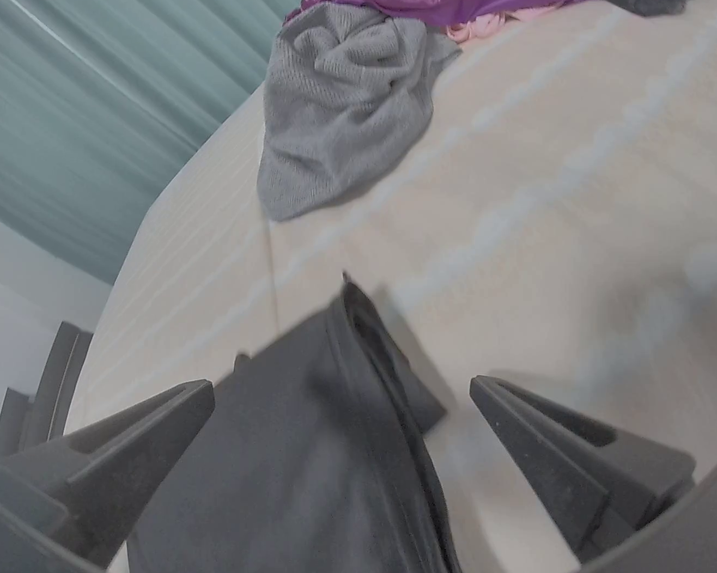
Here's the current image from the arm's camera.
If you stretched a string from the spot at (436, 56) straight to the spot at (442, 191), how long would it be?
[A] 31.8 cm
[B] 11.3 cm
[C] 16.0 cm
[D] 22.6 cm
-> [C]
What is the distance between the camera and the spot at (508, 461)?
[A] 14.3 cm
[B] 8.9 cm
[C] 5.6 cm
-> [B]
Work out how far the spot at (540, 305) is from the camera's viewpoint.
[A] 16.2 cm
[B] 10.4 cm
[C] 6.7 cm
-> [B]
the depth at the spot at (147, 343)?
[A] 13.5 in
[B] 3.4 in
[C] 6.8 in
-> [A]
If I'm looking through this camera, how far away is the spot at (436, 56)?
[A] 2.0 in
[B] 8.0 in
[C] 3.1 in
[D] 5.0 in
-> [B]
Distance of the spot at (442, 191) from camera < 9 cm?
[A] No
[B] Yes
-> [A]
